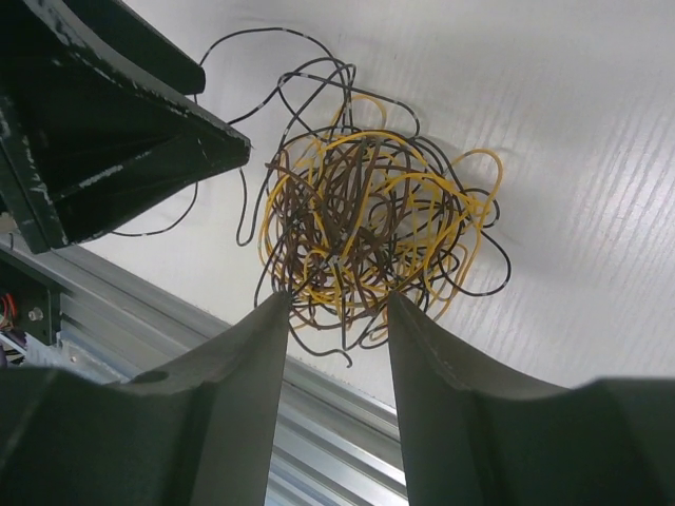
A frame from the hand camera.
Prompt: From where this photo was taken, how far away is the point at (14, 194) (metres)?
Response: 0.120 m

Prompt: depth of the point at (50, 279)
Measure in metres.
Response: 0.385 m

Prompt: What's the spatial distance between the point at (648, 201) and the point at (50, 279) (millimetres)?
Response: 463 mm

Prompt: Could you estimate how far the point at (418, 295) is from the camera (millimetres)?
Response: 232 mm

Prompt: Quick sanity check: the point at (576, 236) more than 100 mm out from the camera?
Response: yes

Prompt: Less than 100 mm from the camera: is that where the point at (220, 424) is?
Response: yes

